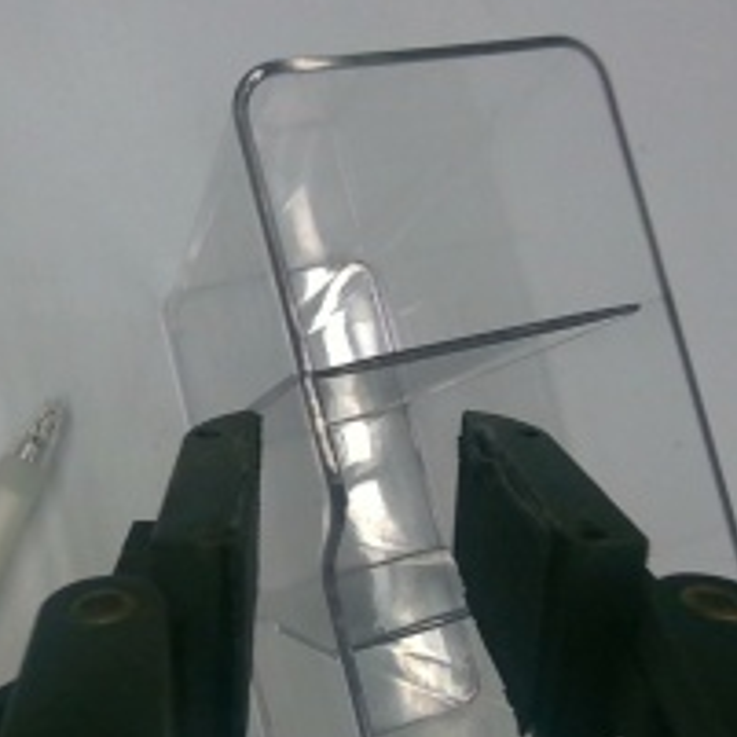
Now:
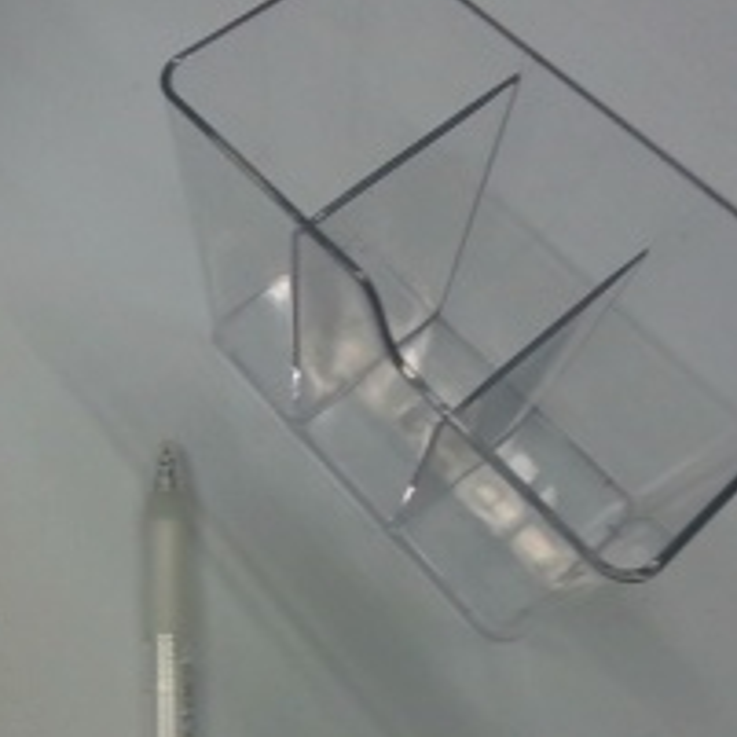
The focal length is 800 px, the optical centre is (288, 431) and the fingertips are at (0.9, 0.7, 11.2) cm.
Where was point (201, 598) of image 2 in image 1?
[10, 588]
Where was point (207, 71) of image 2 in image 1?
[295, 93]
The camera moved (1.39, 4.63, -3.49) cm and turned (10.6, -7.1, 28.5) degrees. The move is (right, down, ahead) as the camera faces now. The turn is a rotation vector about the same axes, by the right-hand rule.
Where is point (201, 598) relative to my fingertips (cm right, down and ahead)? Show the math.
Same point in image 1: (10, 588)
Lens distortion: small
Without the rotation = (10, 588) rotated by (-10.6, 7.1, -28.5) degrees = (247, 834)
Parallax in y = 834 - 598 = 236 px
Pixels from centre = 834 - 431 = 403 px
Depth = (focal length · move down - pixels from centre · move ahead) / parallax = (800 · 4.63 - 403 · (-3.49)) / 236 = (3704 - (-1406.47)) / 236 = 5110.47 / 236 = 21.7 cm
Right of the camera = (x - centre x) · depth / focal length = (201 - 288) · 21.7 / 800 = -2.4 cm
Down from the camera = (y - centre y) · depth / focal length = (598 - 431) · 21.7 / 800 = 4.5 cm
Offset = (right, down, depth) - fingertips = (-2.4, 4.5, 21.7) - (0.9, 0.7, 11.2) = (-3.3, 3.8, 10.5) cm
If I closed now, would that point be between the fingertips? no
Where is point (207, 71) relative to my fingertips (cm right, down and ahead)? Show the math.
Same point in image 1: (295, 93)
Lens distortion: small
Without the rotation = (295, 93) rotated by (-10.6, 7.1, -28.5) degrees = (269, 263)
Parallax in y = 263 - 71 = 192 px
Pixels from centre = 263 - 431 = -168 px
Depth = (focal length · move down - pixels from centre · move ahead) / parallax = (800 · 4.63 - (-168) · (-3.49)) / 192 = (3704 - 586.32) / 192 = 3117.68 / 192 = 16.2 cm
Right of the camera = (x - centre x) · depth / focal length = (207 - 288) · 16.2 / 800 = -1.6 cm
Down from the camera = (y - centre y) · depth / focal length = (71 - 431) · 16.2 / 800 = -7.3 cm
Offset = (right, down, depth) - fingertips = (-1.6, -7.3, 16.2) - (0.9, 0.7, 11.2) = (-2.5, -8.0, 5.0) cm
If I closed now, would that point be between the fingertips? no
